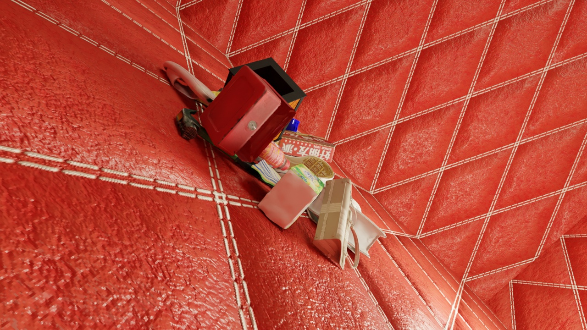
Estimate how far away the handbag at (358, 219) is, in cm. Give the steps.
Edges: (317, 197), (375, 242)
True size parallel to the image plane ~ 19.6 cm
Size in pixels = sqrt((375 - 317)**2 + (242 - 197)**2) = 73 px
Focal length ~ 420 px
Depth = focal length * true size / size in pixels = 420 * 19.6 / 73 = 112.8 cm
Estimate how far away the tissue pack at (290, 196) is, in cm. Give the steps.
Edges: (312, 172), (270, 219)
True size parallel to the image plane ~ 13.6 cm
Size in pixels = sqrt((312 - 270)**2 + (219 - 172)**2) = 63 px
Depth = focal length * true size / size in pixels = 420 * 13.6 / 63 = 90.7 cm
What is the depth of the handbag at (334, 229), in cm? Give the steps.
Edges: (346, 178), (333, 261)
True size parallel to the image plane ~ 19.6 cm
Size in pixels = sqrt((346 - 333)**2 + (261 - 178)**2) = 84 px
Depth = focal length * true size / size in pixels = 420 * 19.6 / 84 = 98.0 cm
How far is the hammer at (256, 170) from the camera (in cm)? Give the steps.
Edges: (177, 114), (274, 185)
True size parallel to the image plane ~ 27.3 cm
Size in pixels = sqrt((274 - 177)**2 + (185 - 114)**2) = 120 px
Depth = focal length * true size / size in pixels = 420 * 27.3 / 120 = 95.5 cm
